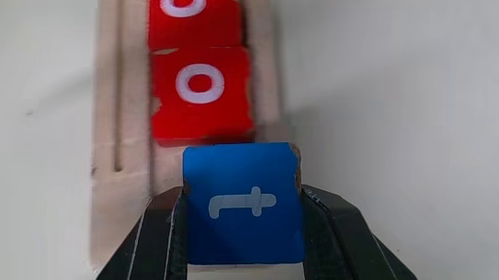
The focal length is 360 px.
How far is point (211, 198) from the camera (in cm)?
9.5
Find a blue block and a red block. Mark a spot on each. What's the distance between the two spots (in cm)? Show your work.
Blue block: pixel (243, 192), depth ≈ 9.5 cm
Red block: pixel (195, 13), depth ≈ 13.0 cm
Offset in the image plane ≈ 6.3 cm
Depth offset = 13.0 - 9.5 = 3.5 cm
Distance = √(offset in the image plane² + depth offset²) = √(6.3² + 3.5²) = 7.2 cm
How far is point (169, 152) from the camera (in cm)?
13.6
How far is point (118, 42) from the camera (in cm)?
15.1
